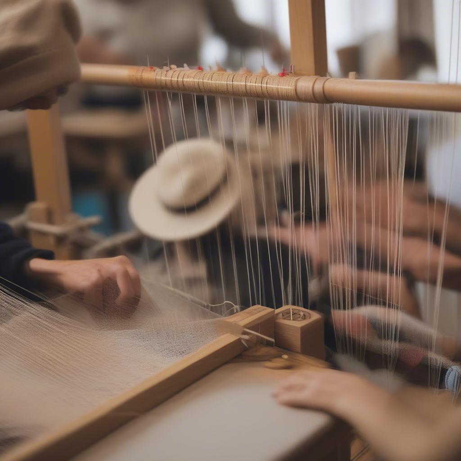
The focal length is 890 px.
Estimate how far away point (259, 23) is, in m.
2.015
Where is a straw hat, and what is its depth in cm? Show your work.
Position in the image: (185, 191)
Endpoints: (137, 227), (231, 156)
Span in pixels = √((231 − 137)² + (227 − 156)²) = 118 px
True span ≈ 27.6 cm
Distance = focal length × true span / span in pixels = 890 × 27.6 / 118 = 208.2 cm
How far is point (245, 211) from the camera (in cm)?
191.8
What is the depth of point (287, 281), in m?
1.804
